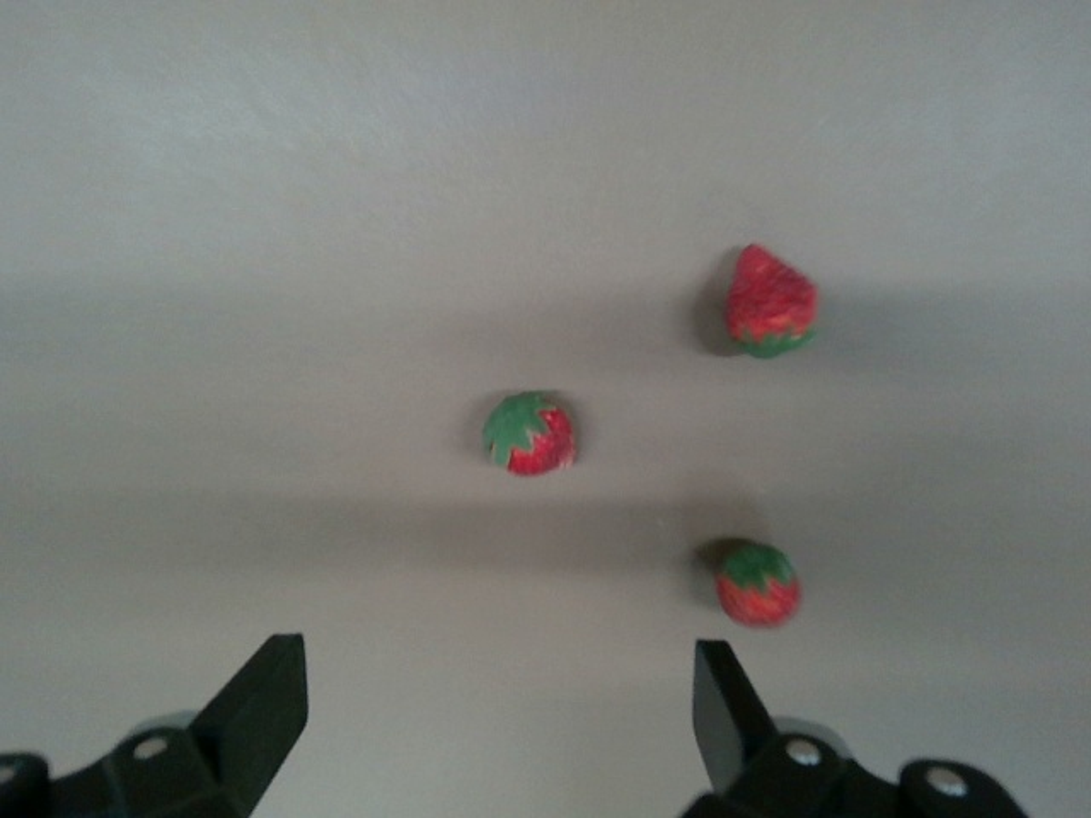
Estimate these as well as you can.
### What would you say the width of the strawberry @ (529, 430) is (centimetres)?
3.3 cm, roughly.

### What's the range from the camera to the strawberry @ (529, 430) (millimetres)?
Depth: 237 mm.

